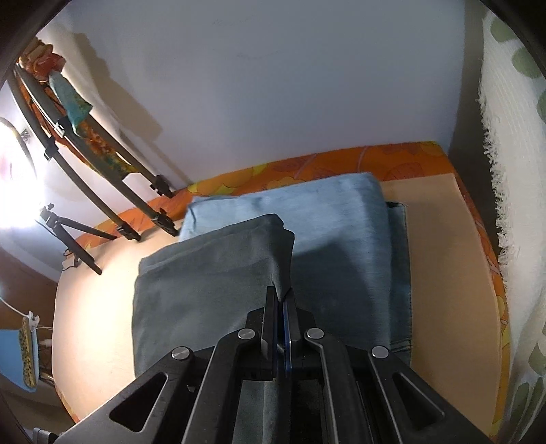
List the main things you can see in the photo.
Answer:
A table with an orange patterned edge, dark grey and blue folded fabrics, a black gripper, a black metal stand and a white hanging cloth with green spots.
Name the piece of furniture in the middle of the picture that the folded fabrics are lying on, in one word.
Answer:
Table
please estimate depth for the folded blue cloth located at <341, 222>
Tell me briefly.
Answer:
Estimated at 168 mm.
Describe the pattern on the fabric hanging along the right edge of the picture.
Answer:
It is white with rounded green shapes and a fringed edge.
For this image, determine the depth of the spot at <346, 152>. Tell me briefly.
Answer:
The camera is 296 mm from the spot at <346, 152>.
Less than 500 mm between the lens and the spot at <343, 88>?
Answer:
Yes
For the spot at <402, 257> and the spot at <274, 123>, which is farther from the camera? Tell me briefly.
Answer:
Probably the spot at <274, 123>.
